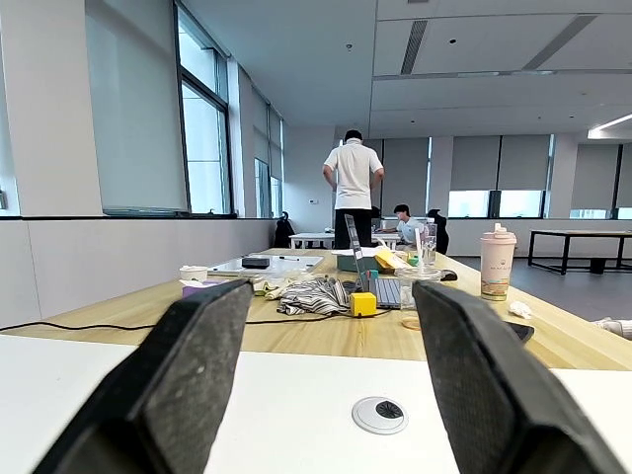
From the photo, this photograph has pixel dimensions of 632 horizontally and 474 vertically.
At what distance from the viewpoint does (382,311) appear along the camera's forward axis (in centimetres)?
64.9

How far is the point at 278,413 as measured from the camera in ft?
1.026

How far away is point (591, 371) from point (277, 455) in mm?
408

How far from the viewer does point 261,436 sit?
0.924ft

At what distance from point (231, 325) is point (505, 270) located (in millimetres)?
837

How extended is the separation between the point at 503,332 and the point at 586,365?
50.4 centimetres

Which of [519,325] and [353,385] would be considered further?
[519,325]

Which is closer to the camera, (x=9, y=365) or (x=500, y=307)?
(x=9, y=365)

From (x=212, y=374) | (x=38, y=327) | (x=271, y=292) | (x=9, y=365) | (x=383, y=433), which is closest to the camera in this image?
(x=212, y=374)

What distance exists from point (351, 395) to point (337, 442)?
7.0 centimetres

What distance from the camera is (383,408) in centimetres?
32.0

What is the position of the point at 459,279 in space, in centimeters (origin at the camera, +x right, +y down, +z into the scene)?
(41.7, 6.1, 93.0)

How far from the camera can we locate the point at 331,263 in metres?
1.168

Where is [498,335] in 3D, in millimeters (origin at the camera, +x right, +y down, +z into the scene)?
(37, 16, 64)

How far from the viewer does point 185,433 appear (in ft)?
0.204

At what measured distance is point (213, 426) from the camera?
0.073 meters

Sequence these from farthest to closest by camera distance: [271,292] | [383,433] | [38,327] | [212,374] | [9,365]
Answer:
[271,292] → [38,327] → [9,365] → [383,433] → [212,374]

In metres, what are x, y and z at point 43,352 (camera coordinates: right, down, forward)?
(-0.410, 0.134, 0.432)

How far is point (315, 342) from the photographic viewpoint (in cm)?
50.3

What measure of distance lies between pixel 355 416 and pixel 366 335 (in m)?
0.230

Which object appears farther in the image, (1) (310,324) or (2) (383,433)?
(1) (310,324)

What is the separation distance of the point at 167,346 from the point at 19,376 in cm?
48.3

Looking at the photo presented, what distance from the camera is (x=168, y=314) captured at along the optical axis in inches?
2.72
